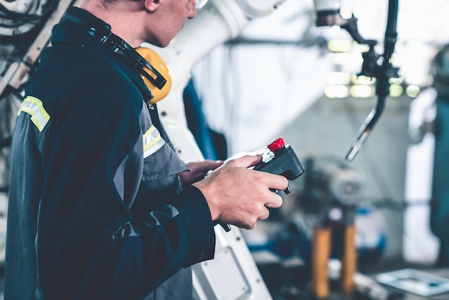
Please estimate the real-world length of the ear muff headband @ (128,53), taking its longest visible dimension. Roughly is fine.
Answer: roughly 203 mm
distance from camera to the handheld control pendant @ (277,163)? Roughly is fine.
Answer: roughly 1066 mm
